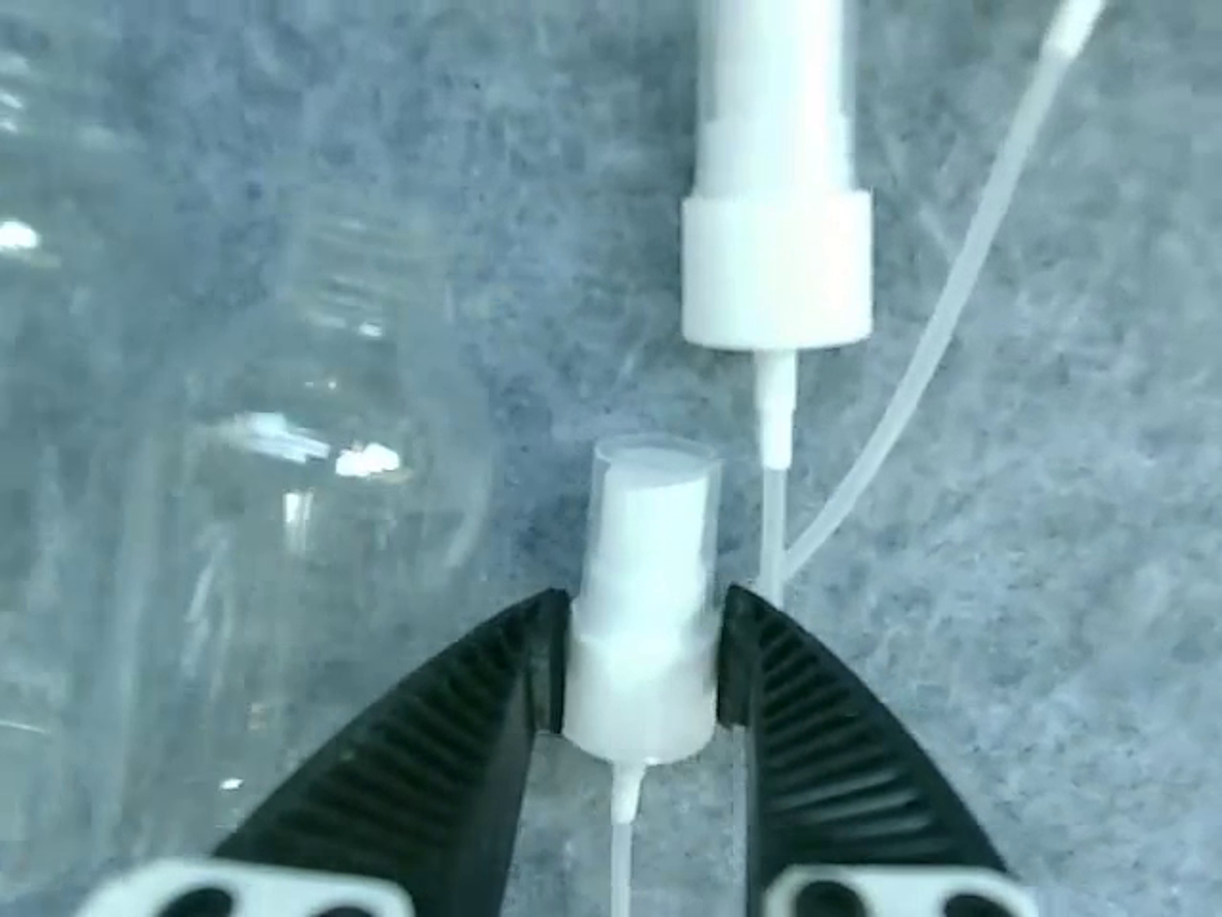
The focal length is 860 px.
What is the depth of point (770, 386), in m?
0.11
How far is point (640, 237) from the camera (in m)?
0.12
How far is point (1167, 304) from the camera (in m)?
0.12
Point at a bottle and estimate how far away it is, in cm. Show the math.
Location: (312, 482)
Edges: (124, 511), (474, 547)
Size in the image = sqrt((474 - 124)^2 + (547 - 511)^2) = 352 px
Physical size ≈ 5.3 cm
Depth = focal length * physical size / size in the image = 860 * 5.3 / 352 = 12.9 cm
